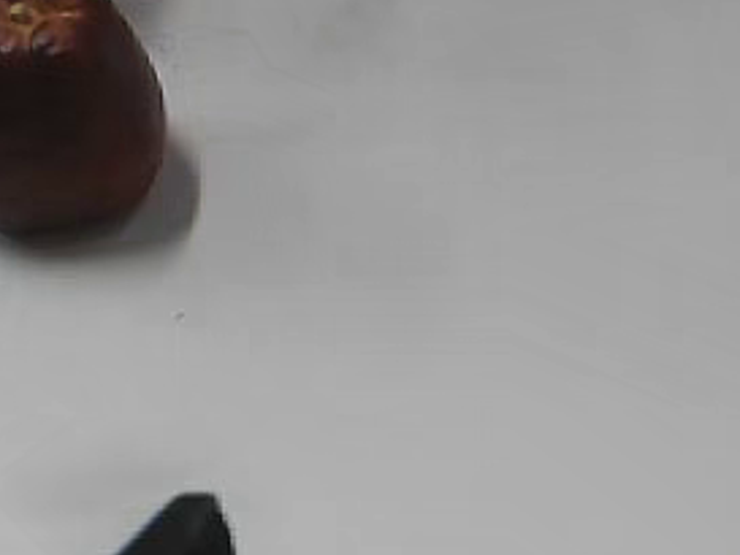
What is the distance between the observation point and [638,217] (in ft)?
1.32

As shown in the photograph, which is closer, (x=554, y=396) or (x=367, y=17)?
(x=554, y=396)

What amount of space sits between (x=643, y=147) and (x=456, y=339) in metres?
0.10

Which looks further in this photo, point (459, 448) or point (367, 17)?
point (367, 17)

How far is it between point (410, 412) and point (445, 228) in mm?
67

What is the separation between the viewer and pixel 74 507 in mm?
355

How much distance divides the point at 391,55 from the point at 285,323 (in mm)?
118

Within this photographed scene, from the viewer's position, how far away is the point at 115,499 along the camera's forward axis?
35.5cm

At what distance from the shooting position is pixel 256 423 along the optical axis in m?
0.36

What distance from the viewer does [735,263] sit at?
0.39 m

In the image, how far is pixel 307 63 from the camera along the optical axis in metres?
0.46

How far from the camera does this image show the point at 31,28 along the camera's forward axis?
0.36m

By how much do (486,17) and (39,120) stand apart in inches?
6.70

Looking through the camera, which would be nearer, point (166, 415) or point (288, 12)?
point (166, 415)

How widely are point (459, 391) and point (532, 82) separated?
12.8cm

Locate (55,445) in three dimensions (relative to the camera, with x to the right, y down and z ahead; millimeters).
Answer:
(-83, 45, 367)

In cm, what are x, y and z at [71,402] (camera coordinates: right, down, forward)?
(-8.1, 3.4, 37.6)

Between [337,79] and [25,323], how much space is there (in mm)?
131

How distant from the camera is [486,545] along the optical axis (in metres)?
0.34

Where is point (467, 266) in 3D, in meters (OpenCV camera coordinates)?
(0.029, -0.003, 0.394)

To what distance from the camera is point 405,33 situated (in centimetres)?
46.4
